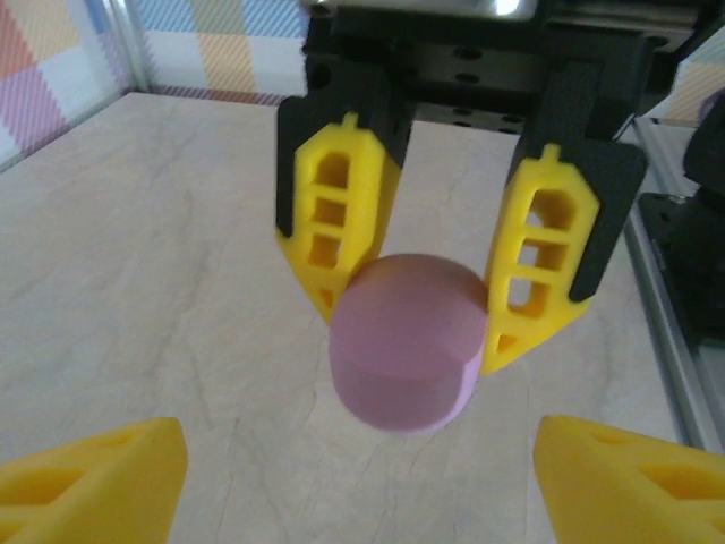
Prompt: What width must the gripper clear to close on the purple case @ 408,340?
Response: 0.037m

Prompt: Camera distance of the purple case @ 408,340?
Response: 0.108m

